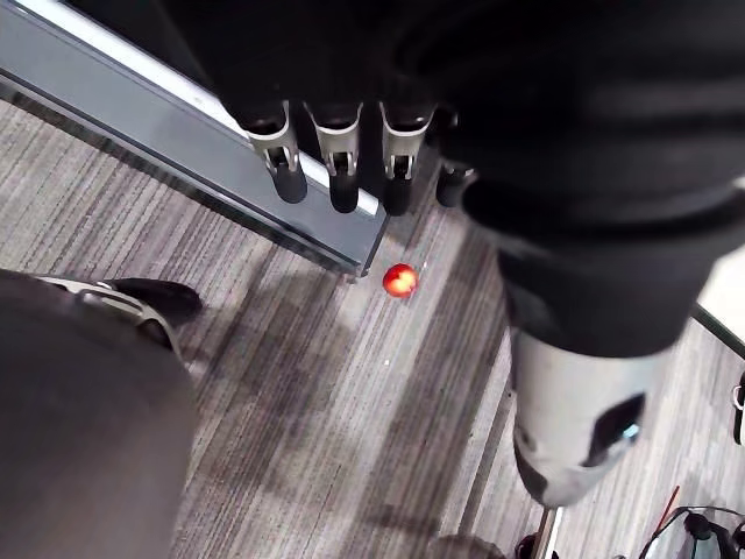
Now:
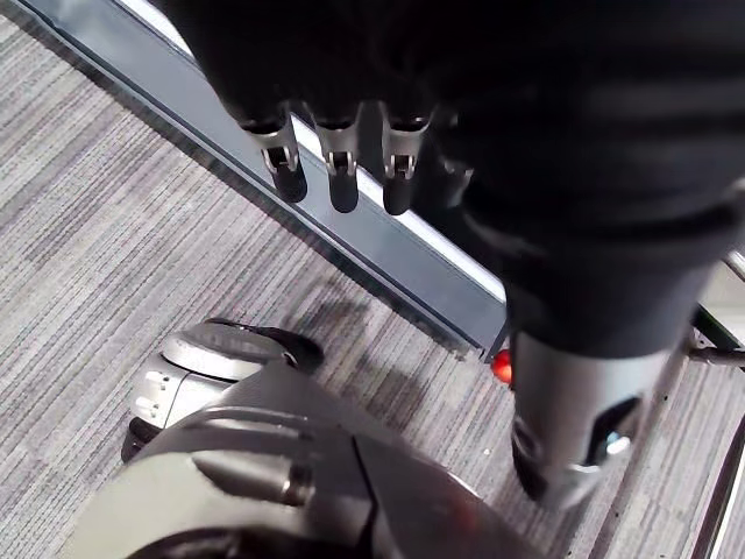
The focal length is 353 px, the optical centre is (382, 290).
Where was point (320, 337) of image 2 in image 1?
[194, 280]
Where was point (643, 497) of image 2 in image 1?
hidden
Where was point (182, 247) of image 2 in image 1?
[1, 201]
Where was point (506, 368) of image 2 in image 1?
[394, 283]
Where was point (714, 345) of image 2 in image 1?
hidden
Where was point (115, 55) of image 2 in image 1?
out of view
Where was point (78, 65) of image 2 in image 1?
out of view
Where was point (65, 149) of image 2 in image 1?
out of view
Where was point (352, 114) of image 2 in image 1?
on the gripper
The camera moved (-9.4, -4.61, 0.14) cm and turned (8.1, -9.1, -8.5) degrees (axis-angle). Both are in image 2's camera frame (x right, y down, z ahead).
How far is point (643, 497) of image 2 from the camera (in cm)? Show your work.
Match in image 1: hidden, so can't triangulate
Depth by eye ≈ 63.3 cm
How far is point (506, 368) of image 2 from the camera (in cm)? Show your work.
Match in image 1: (394, 283)
Lens distortion: small
Corrected for the turn = (394, 283) rotated by (-8.1, 9.1, 8.5) degrees = (448, 340)
Shift in x = 448 − 506 = -58 px
Pixels from centre = 448 − 382 = 66 px
Depth = (focal length × move right − pixels from centre × move ahead) / shift = (353 × (-9.4) − 66 × 0.14) / (-58) = (-3318.2 − 9.24) / (-58) = -3327.44 / (-58) = 57.4 cm
